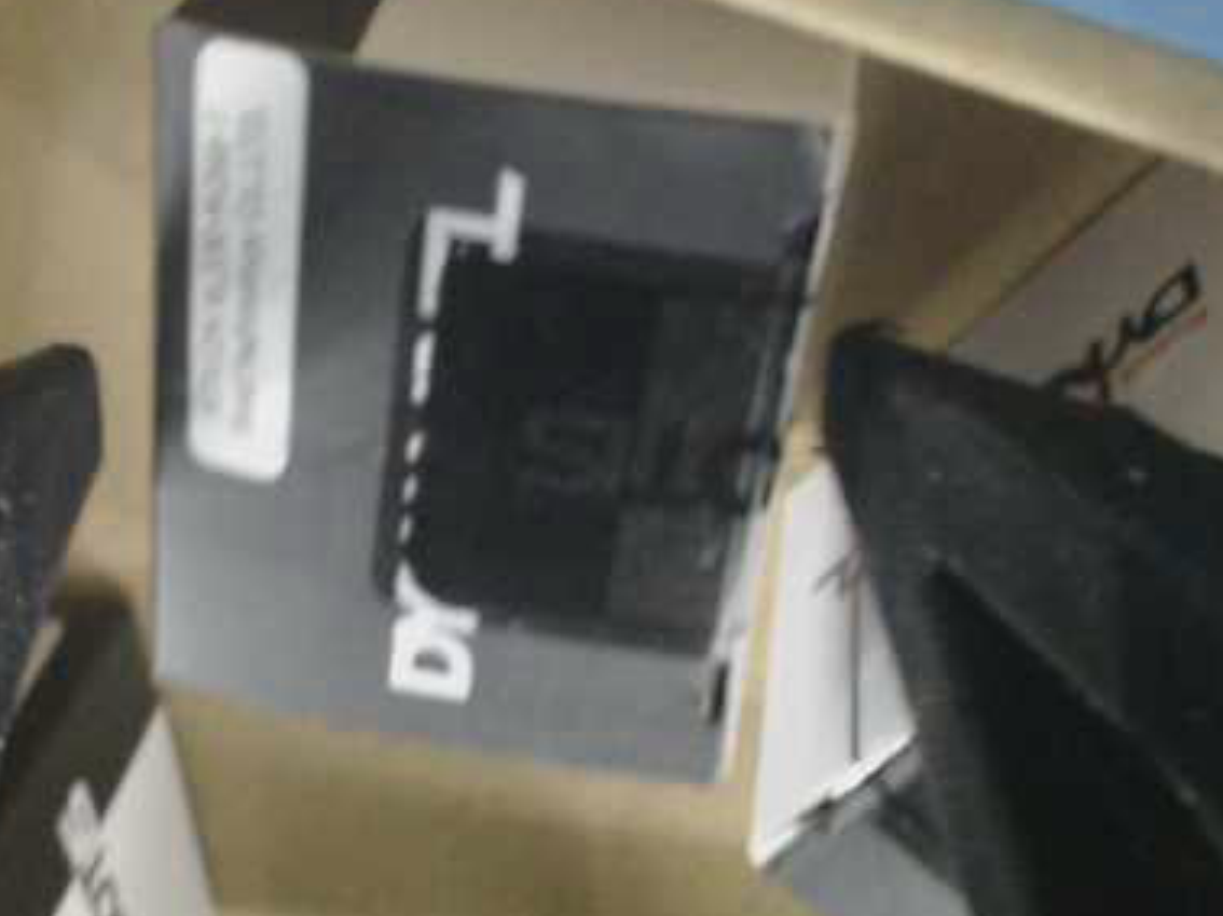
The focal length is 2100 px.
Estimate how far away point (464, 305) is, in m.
0.15
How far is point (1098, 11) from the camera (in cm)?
11.7
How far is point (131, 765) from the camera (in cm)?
23.4
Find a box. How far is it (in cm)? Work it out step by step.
Pixel: (477, 325)
Edges: (159, 270), (786, 386)
Apparent span = sqrt((786 - 159)^2 + (386 - 270)^2) = 638 px
Physical span ≈ 4.6 cm
Distance = focal length * physical span / apparent span = 2100 * 4.6 / 638 = 15.1 cm
